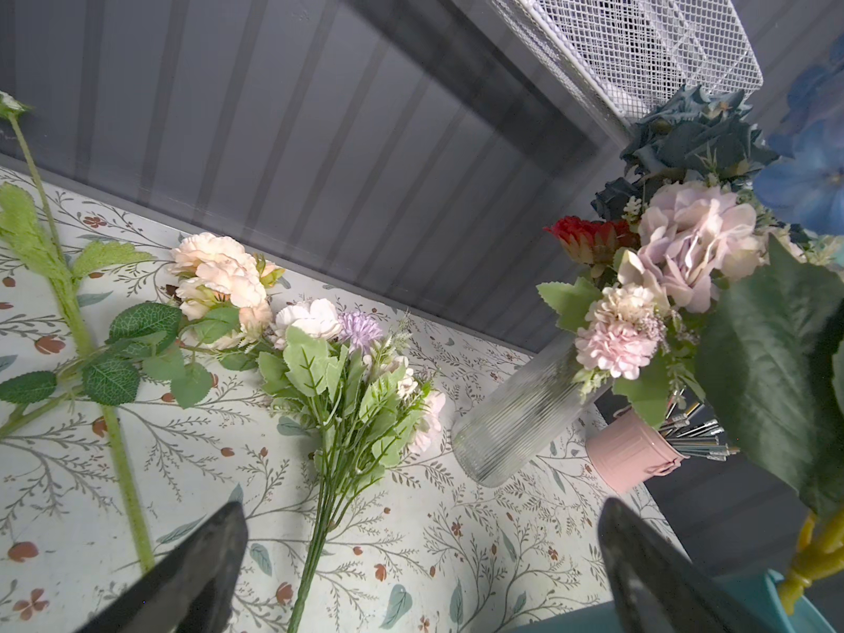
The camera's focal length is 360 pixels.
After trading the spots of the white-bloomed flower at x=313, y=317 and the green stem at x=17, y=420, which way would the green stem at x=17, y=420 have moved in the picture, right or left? right
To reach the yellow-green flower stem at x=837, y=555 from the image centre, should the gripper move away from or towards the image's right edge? towards
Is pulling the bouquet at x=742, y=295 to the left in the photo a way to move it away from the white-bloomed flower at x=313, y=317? no
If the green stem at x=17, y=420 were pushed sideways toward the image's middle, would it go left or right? right
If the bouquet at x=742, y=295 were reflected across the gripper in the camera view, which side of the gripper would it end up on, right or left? left
